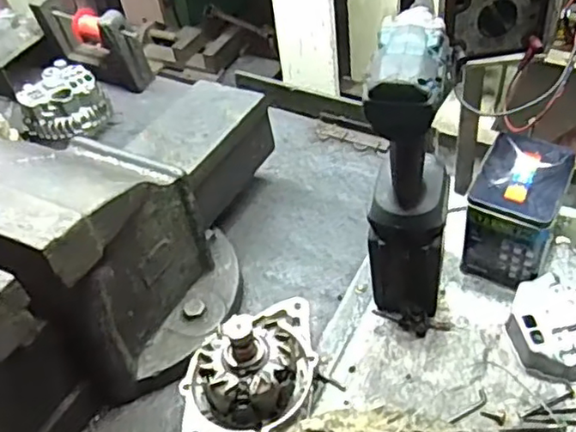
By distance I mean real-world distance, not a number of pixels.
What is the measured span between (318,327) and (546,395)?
0.871 ft

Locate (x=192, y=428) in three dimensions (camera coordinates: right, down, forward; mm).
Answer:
(-84, 197, 607)

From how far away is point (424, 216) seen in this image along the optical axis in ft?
1.950

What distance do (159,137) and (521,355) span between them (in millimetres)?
484

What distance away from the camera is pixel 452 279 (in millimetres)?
728

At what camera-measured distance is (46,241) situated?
1.662 feet

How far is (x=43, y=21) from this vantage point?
42.54 inches

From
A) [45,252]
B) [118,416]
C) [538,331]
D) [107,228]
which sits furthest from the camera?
[118,416]

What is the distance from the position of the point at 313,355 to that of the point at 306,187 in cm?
32.2

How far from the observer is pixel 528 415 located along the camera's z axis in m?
0.599

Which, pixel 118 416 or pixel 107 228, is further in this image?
pixel 118 416

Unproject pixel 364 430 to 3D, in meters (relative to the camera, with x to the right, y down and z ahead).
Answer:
(0.076, 0.205, 0.601)

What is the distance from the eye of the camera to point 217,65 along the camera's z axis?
4.433ft

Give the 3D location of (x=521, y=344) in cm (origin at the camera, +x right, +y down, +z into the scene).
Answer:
(24.8, 13.6, 63.9)

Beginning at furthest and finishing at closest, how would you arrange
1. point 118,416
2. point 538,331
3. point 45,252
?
point 118,416 → point 538,331 → point 45,252

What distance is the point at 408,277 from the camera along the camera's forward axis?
2.089 ft

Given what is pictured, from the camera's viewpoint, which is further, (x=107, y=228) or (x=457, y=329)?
(x=457, y=329)

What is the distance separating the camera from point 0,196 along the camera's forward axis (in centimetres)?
55.8

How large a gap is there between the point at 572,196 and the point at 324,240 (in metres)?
0.329

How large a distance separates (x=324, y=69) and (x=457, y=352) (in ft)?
1.944

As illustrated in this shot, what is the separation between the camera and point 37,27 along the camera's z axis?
1.122 meters

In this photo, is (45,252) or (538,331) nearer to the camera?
(45,252)

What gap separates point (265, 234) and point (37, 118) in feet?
1.324
